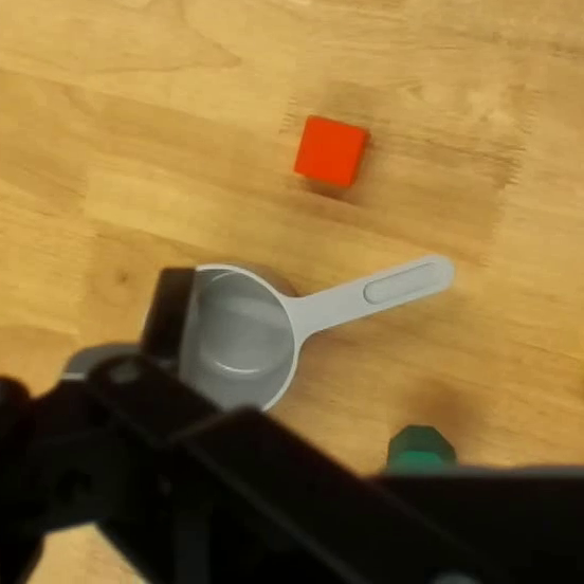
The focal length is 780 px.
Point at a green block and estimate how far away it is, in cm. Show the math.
Position in the image: (420, 445)
Edges: (388, 449), (454, 449)
Size in pixels = 454 - 388 = 66 px
True size: about 3.8 cm
Distance = focal length * true size / size in pixels = 780 * 3.8 / 66 = 44.9 cm
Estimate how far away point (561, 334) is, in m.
0.430
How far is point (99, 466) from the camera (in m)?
0.114
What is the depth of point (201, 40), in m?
0.460
